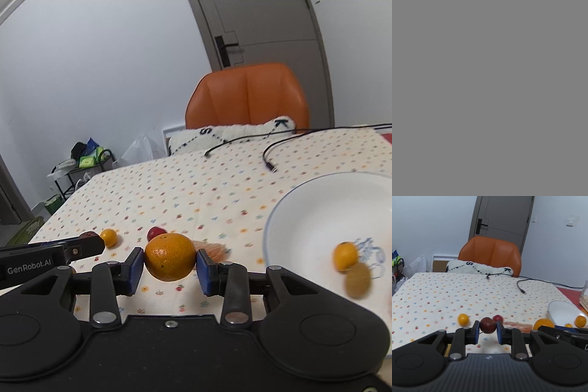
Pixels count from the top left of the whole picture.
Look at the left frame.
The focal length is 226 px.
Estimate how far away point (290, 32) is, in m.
1.085
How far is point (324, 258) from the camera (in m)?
0.166
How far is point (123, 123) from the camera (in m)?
1.783
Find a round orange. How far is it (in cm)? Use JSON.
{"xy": [170, 257], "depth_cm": 12.6}
